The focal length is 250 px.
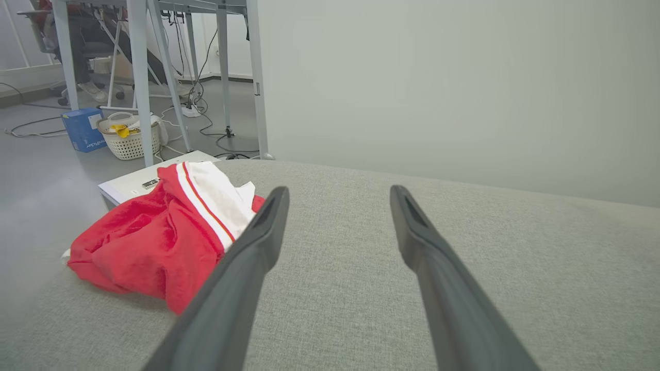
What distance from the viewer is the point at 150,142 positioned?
91.3 cm

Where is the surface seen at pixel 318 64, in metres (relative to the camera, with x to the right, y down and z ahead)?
(-0.023, -0.259, 0.575)

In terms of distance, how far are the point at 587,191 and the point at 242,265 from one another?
821mm

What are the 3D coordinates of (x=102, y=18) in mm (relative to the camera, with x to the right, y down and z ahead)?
(-1531, -1072, 1605)

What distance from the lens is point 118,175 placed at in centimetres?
99.2

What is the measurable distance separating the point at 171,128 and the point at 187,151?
0.364 m

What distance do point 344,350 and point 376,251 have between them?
0.339 feet

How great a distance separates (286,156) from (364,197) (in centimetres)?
40.4

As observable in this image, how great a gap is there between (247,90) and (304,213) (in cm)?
243.0

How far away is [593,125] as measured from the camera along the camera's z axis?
510 millimetres

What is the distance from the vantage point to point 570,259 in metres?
0.266

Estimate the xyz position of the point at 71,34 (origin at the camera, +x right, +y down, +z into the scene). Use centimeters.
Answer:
(-160.9, -89.4, 146.6)

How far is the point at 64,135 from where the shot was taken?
50.76 inches

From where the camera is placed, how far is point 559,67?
1.558ft

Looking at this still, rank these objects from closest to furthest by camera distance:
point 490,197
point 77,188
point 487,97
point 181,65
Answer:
point 490,197
point 487,97
point 77,188
point 181,65

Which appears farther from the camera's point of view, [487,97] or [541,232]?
[487,97]

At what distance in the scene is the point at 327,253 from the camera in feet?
0.861

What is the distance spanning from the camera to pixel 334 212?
323mm

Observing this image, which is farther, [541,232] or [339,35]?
[339,35]

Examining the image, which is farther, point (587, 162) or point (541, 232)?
point (587, 162)

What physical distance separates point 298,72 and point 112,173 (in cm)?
94.1

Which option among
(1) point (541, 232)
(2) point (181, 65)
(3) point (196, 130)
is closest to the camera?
(1) point (541, 232)

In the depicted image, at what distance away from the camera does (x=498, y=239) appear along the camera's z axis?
0.291 meters
